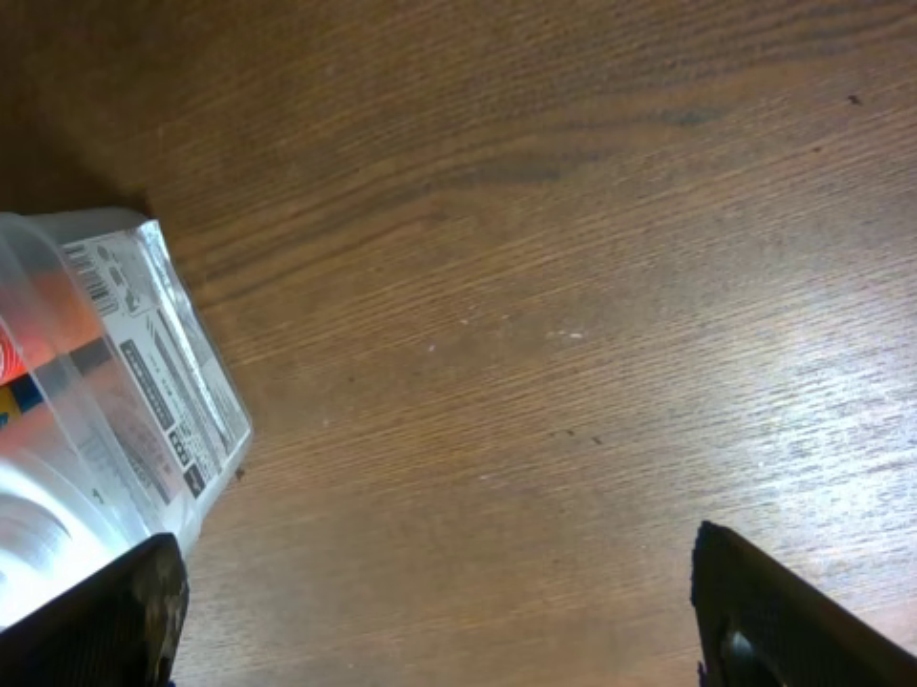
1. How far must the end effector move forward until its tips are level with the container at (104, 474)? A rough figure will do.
around 7cm
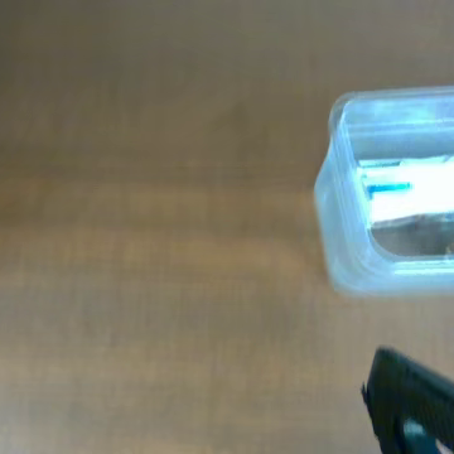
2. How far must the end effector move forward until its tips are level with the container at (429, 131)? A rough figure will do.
around 25cm
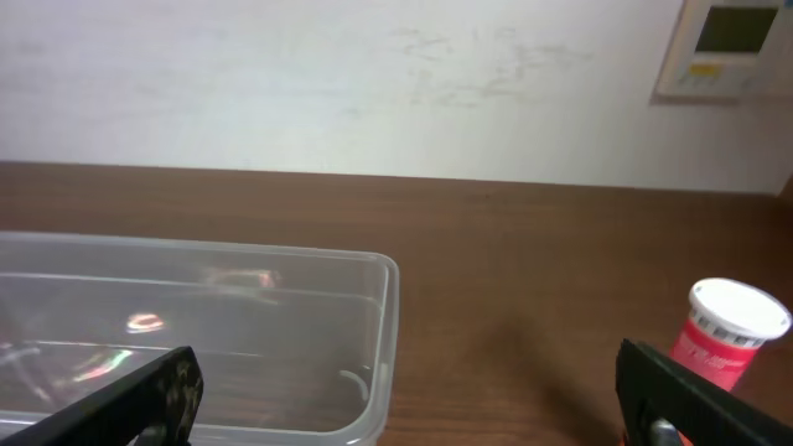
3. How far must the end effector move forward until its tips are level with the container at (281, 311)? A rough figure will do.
around 17cm
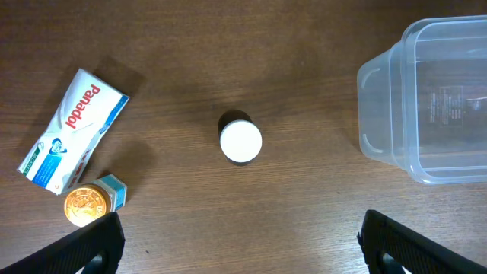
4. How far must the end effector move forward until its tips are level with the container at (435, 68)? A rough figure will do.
around 23cm
